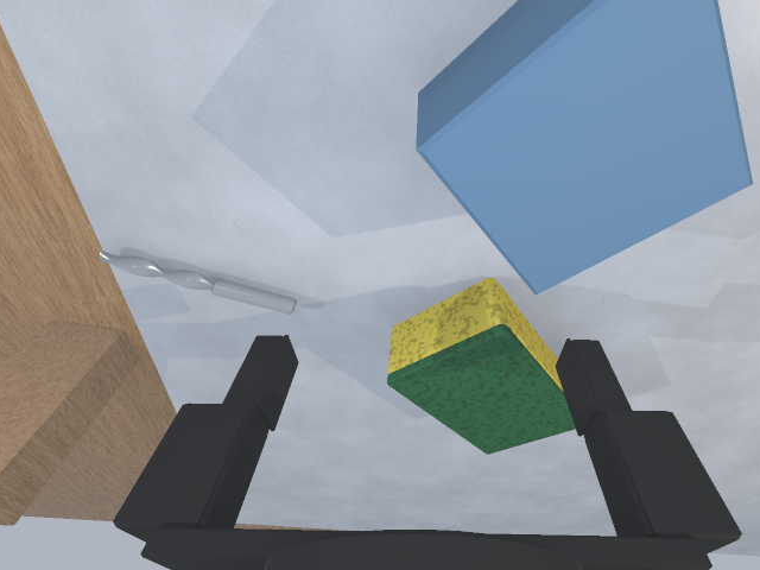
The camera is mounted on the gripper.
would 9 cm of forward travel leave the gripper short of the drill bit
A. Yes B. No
B
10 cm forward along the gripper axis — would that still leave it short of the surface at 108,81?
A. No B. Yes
A
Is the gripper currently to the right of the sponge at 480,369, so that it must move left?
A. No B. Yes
A
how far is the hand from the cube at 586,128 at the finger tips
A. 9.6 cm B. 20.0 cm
A
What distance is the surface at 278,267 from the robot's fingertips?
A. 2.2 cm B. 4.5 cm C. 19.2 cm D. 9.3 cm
D
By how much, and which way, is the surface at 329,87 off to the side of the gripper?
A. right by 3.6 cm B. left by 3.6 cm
B
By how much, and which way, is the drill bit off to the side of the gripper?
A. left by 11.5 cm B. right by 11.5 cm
A
